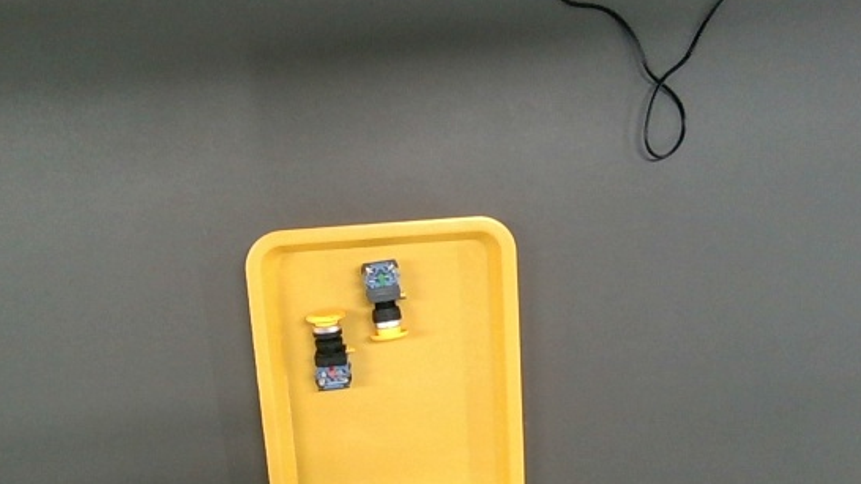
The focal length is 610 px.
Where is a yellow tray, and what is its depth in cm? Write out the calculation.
Position in the image: (409, 453)
Endpoints: (259, 391), (520, 371)
Span in pixels = sqrt((520 - 259)^2 + (391 - 371)^2) = 262 px
Actual span: about 26.7 cm
Depth = focal length * actual span / span in pixels = 610 * 26.7 / 262 = 62.2 cm
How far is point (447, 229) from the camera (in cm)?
59.7
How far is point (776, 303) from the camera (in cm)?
64.0
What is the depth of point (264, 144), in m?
0.608
